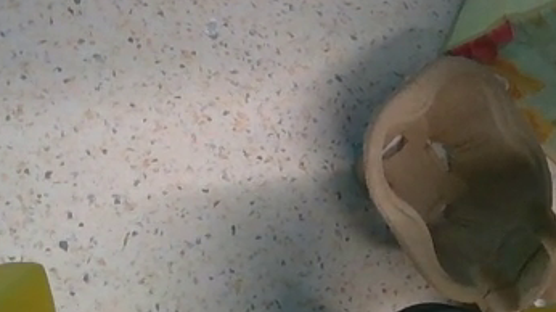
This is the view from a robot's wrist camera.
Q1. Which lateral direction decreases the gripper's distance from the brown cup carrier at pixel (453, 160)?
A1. right

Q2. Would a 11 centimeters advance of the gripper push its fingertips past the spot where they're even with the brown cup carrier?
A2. no

